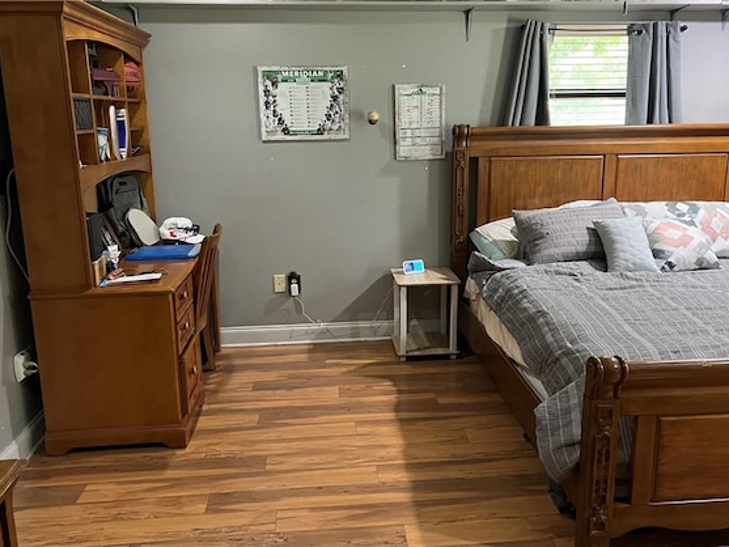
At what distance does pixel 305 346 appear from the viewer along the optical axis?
423 cm

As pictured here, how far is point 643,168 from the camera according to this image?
159 inches

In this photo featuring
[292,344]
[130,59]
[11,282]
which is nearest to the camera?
[11,282]

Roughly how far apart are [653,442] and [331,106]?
2.69m

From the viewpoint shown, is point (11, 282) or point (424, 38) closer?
point (11, 282)

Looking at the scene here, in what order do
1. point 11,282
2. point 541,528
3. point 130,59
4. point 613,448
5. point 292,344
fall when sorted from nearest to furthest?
point 613,448 < point 541,528 < point 11,282 < point 130,59 < point 292,344

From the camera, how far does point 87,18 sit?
2.83 meters

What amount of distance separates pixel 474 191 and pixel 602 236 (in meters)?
0.89

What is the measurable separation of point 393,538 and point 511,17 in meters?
2.99

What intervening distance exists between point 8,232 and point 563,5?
10.2 feet

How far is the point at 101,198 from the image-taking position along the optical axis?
346cm

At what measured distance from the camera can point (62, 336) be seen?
284cm

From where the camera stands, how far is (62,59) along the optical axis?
8.63ft

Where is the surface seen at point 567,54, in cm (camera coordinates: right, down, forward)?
(122, -131, 398)

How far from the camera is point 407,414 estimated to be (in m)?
3.27

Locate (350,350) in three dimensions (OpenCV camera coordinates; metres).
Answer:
(-0.09, 0.47, 4.15)

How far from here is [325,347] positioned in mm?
4203

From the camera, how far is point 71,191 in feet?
8.98

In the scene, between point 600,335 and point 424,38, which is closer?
point 600,335

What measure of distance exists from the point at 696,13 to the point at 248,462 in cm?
362

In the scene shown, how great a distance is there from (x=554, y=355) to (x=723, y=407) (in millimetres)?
598

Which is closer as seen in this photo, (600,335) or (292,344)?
(600,335)

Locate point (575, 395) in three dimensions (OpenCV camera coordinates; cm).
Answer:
(68, 40, 215)
